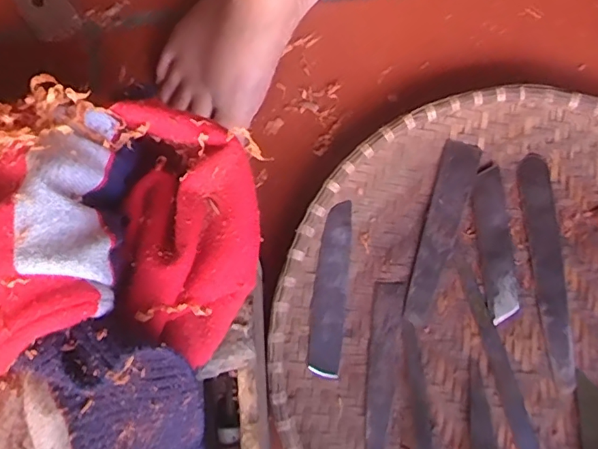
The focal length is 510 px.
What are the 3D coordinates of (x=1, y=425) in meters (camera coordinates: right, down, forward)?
(-0.103, 0.070, 0.176)

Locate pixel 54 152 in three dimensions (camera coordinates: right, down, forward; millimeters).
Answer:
(-90, -26, 187)

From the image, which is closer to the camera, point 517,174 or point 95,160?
point 95,160

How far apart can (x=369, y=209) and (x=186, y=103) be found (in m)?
0.147

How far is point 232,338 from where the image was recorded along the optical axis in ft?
0.687

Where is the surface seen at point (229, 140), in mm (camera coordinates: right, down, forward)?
(-28, -34, 206)

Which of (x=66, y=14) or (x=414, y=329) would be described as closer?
(x=414, y=329)

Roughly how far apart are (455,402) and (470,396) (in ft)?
0.036

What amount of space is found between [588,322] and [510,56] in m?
0.199

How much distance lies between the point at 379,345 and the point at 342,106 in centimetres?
17.1

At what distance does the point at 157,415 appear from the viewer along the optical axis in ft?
0.620

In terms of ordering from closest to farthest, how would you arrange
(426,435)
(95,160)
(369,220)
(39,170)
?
(39,170) → (95,160) → (426,435) → (369,220)

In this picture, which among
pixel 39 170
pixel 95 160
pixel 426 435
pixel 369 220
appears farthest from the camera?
pixel 369 220

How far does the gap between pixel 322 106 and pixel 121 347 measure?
0.837 feet

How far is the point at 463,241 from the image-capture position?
351mm

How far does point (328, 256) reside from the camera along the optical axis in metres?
0.340

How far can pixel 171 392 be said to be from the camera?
0.187m

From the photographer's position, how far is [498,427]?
12.89 inches

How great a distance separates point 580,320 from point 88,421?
29.8cm

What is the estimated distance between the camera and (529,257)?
34.5 cm

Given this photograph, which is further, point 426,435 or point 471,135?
point 471,135

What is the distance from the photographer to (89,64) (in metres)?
0.378

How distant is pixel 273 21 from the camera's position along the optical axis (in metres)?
0.332
